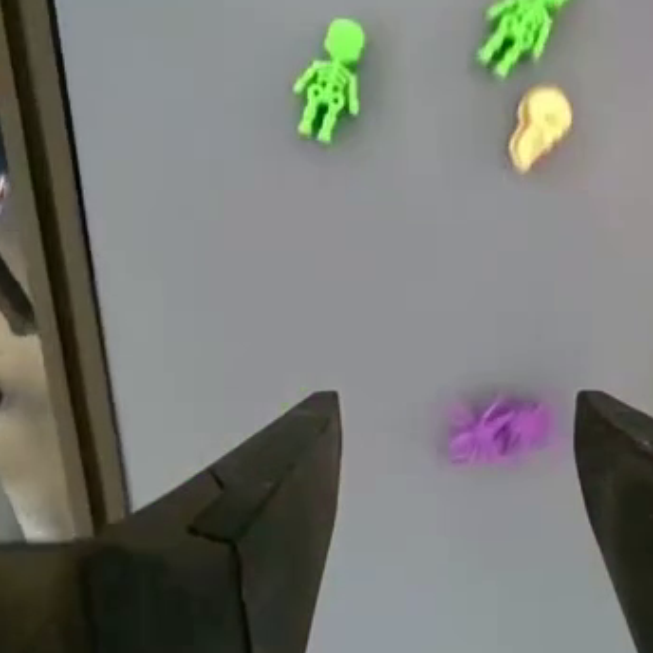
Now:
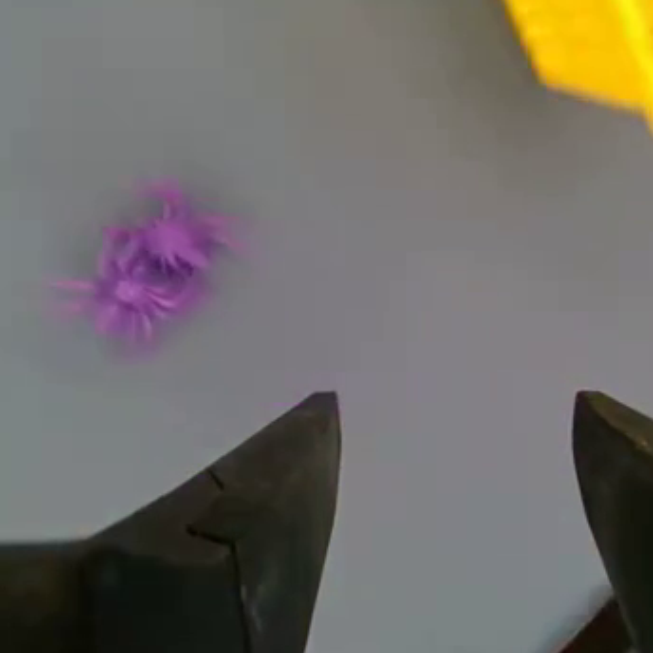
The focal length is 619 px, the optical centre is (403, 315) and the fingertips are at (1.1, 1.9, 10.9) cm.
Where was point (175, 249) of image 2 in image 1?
[521, 430]
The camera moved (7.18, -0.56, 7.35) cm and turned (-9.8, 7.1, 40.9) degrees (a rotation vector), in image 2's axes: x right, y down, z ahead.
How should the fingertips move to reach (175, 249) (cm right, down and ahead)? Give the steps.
Same point in image 1: (521, 430)
Lens distortion: small
Without the rotation = (521, 430) rotated by (9.8, -7.1, -40.9) degrees = (458, 254)
Parallax in x = 458 - 175 = 283 px
Pixels from centre = 458 - 403 = 55 px
Depth = (focal length * move right - pixels from centre * move ahead) / parallax = (619 * 7.18 - 55 * 7.35) / 283 = (4444.42 - 404.25) / 283 = 4040.17 / 283 = 14.3 cm
Right of the camera = (x - centre x) * depth / focal length = (175 - 403) * 14.3 / 619 = -5.3 cm
Down from the camera = (y - centre y) * depth / focal length = (249 - 315) * 14.3 / 619 = -1.5 cm
From the fingertips = (right, down, depth) - fingertips = (-5.3, -1.5, 14.3) - (1.1, 1.9, 10.9) = (-6.4, -3.4, 3.4) cm
Between the fingers? no
